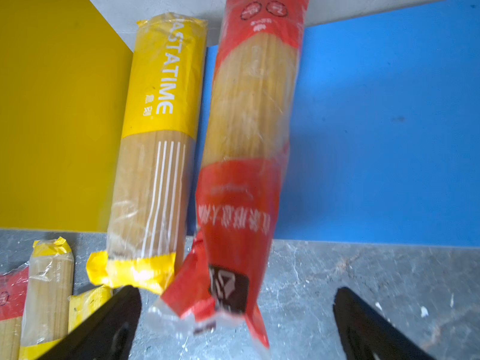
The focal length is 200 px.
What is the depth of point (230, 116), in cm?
16.0
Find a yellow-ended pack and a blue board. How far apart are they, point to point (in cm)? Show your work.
Yellow-ended pack: at (142, 256), depth ≈ 14.9 cm
Blue board: at (414, 138), depth ≈ 15.8 cm
Gap in the image plane ≈ 22.5 cm
Depth gap = 15.8 - 14.9 = 0.9 cm
Straight-line distance = √(gap in the image plane² + depth gap²) = √(22.5² + 0.9²) = 22.5 cm
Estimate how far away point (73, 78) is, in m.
0.175
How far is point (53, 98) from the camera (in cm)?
16.0
